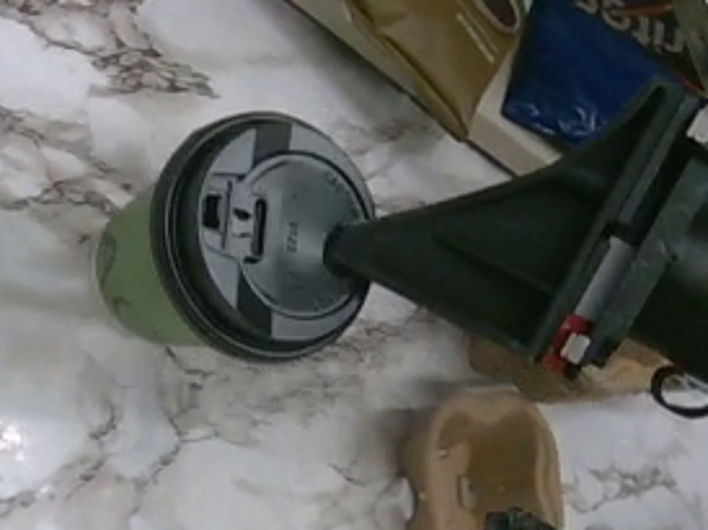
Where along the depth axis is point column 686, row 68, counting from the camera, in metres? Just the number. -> 0.68
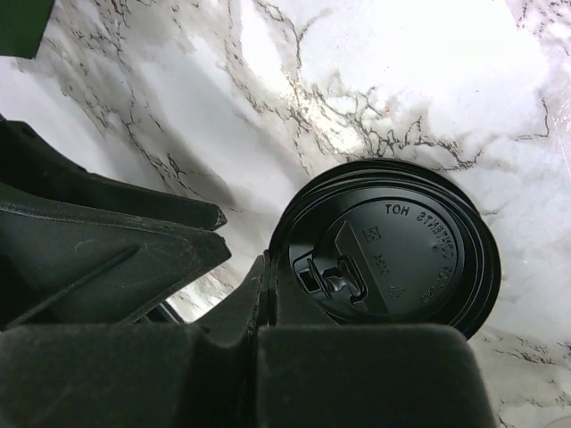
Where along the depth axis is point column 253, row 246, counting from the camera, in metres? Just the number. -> 0.22
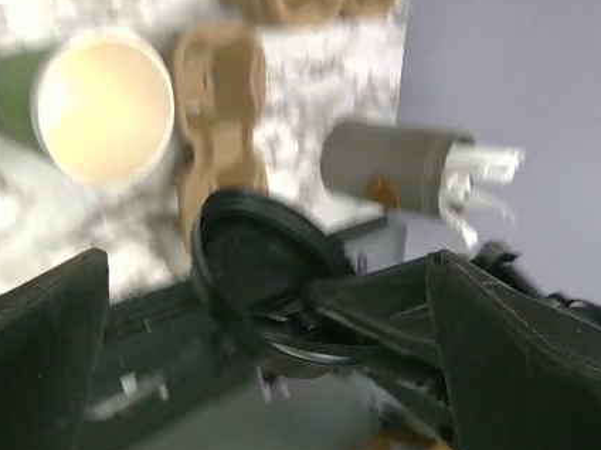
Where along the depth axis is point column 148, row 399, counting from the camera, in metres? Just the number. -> 0.54
